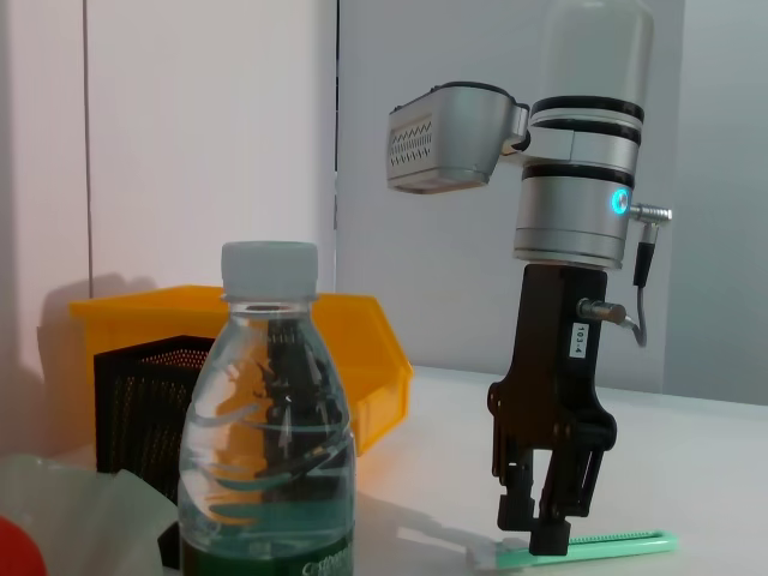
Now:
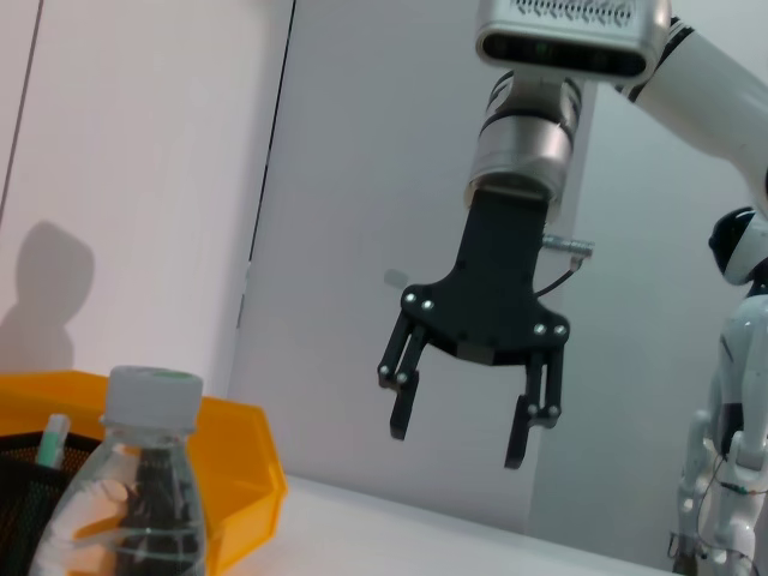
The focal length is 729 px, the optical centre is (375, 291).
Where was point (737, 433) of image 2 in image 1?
out of view
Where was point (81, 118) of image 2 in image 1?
[145, 25]
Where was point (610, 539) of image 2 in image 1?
[743, 394]
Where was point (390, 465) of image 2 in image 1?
[509, 341]
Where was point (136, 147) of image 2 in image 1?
[204, 49]
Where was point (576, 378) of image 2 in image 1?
[691, 236]
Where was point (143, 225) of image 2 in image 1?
[226, 131]
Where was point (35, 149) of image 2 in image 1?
[107, 64]
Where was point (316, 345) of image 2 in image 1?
[416, 231]
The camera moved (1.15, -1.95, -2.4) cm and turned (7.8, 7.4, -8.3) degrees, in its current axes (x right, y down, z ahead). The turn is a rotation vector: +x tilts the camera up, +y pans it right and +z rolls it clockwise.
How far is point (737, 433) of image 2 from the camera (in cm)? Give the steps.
In image 1: out of view, so can't triangulate
Estimated depth ≈ 177.1 cm
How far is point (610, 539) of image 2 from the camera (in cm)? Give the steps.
In image 1: (743, 394)
Lens distortion: small
Without the rotation = (743, 394) rotated by (-7.8, -7.4, 8.3) degrees = (617, 534)
Disparity in x = 617 - 610 = 7 px, too small to triangulate
Estimated depth ≈ 256.8 cm
